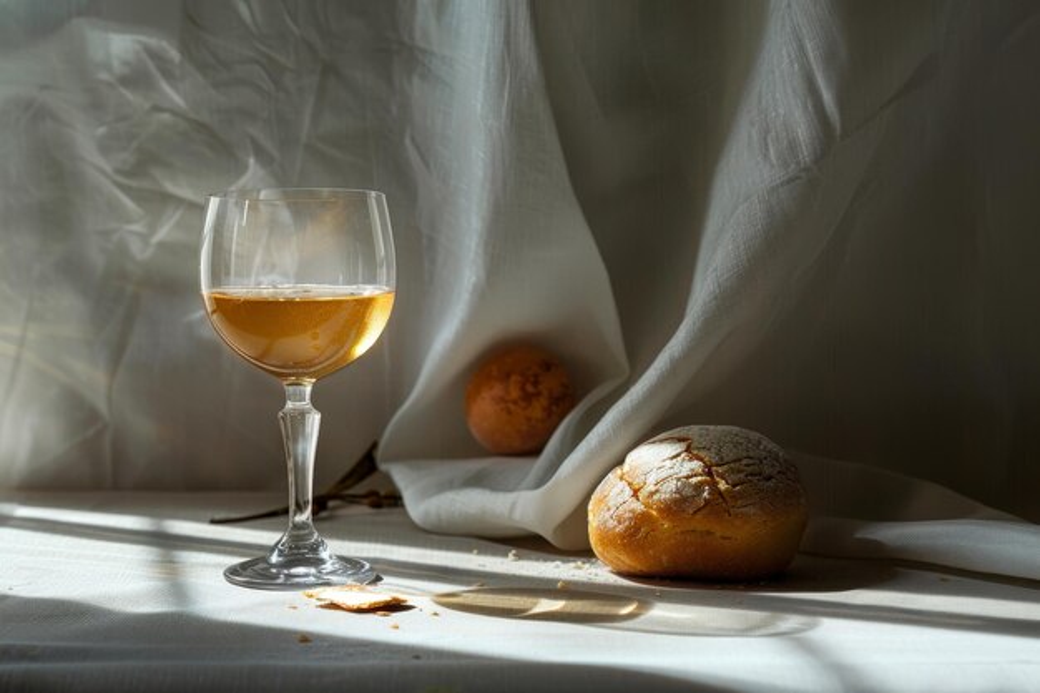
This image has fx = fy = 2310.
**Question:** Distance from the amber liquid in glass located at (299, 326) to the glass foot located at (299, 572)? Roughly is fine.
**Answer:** 11 centimeters.

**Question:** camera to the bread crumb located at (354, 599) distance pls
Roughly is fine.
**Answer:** 99 centimeters.

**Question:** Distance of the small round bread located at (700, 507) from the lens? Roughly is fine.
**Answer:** 103 centimeters.

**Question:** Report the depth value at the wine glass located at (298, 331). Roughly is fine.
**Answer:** 102 centimeters.

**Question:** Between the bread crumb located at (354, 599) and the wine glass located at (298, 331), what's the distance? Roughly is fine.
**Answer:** 12 centimeters.

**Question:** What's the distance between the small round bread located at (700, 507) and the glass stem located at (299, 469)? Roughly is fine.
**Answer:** 18 centimeters.

